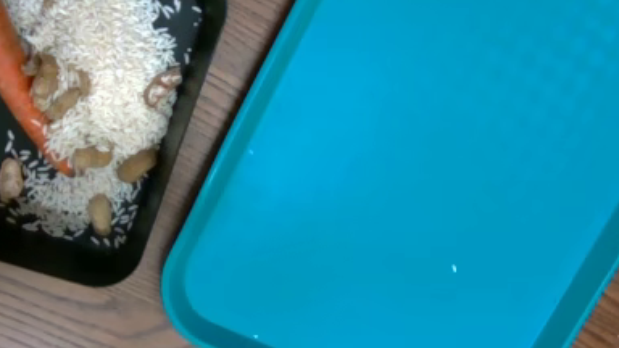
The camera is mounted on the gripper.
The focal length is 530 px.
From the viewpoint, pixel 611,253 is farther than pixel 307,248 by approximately 0.06 m.
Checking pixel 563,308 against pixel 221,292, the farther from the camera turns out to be pixel 563,308.
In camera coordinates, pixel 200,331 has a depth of 0.33 m.
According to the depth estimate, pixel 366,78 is 0.34 m from the camera.
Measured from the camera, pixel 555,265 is 0.41 m away.
